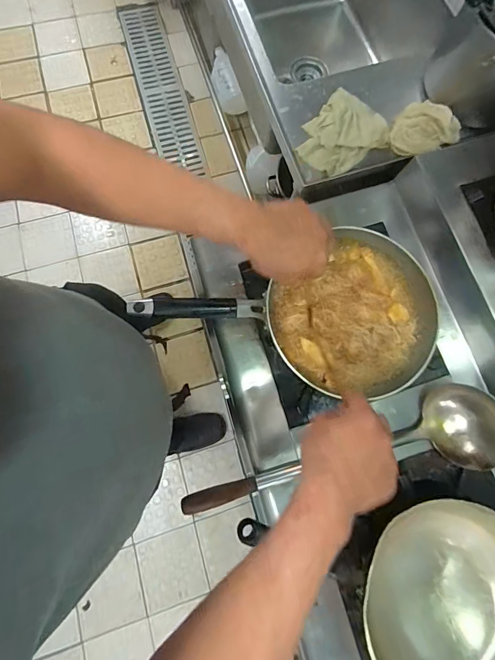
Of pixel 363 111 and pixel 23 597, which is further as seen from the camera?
pixel 363 111

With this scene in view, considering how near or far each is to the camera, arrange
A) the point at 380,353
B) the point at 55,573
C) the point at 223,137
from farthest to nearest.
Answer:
the point at 223,137 > the point at 380,353 > the point at 55,573

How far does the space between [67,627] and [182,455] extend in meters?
0.681

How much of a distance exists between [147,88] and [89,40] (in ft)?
1.946

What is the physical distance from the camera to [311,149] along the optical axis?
0.754 meters

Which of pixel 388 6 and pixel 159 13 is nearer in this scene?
pixel 388 6

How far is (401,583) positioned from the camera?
72.8cm

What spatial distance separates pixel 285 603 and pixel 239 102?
177.0 centimetres

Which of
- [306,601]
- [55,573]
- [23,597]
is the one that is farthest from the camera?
[306,601]

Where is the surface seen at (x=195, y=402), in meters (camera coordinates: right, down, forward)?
(-0.212, 0.266, 1.630)

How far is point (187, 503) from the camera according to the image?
0.706 metres

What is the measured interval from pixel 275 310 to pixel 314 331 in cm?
7.7

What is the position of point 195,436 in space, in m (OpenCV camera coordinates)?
(-0.207, 0.387, 1.620)

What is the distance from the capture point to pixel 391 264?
710mm

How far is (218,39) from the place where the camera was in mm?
1597

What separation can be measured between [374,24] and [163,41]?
4.027 ft

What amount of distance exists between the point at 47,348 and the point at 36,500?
10.0 centimetres

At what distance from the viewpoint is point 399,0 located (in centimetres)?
124.7

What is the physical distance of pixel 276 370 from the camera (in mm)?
748

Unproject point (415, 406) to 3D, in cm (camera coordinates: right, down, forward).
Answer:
(31.4, 12.9, 77.3)

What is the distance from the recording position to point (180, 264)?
5.588 feet

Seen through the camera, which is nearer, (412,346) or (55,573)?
(55,573)

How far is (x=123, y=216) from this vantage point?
401 mm
